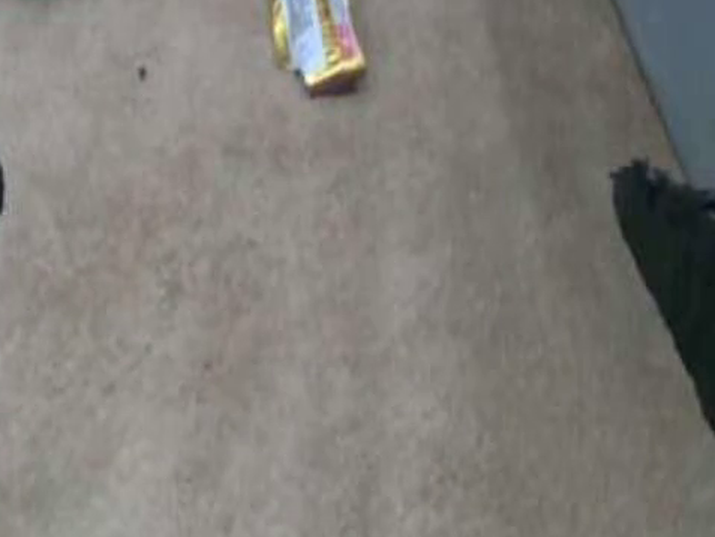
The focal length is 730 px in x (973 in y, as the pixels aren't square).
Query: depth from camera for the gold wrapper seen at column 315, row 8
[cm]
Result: I'd estimate 63.8cm.
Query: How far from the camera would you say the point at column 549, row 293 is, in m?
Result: Around 0.512m.
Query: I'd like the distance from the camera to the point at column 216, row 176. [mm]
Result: That's 552mm.
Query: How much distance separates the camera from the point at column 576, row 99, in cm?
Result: About 62.7cm.
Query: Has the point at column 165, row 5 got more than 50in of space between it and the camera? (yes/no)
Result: No
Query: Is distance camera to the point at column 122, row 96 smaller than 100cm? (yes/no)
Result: Yes
